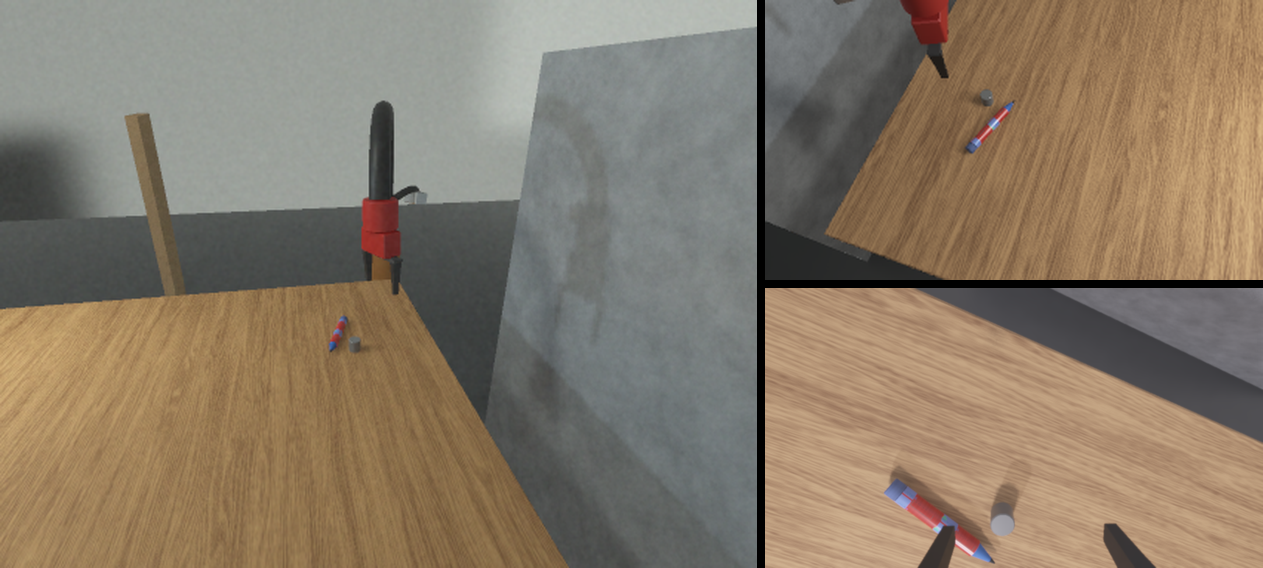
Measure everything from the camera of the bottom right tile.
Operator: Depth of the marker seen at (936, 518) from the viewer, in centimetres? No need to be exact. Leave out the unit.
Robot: 28
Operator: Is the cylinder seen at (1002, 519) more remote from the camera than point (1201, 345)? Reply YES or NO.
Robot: NO
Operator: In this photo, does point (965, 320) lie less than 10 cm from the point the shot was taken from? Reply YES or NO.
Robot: NO
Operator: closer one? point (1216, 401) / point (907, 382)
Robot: point (907, 382)
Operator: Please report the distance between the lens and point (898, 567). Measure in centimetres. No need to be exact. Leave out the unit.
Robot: 30
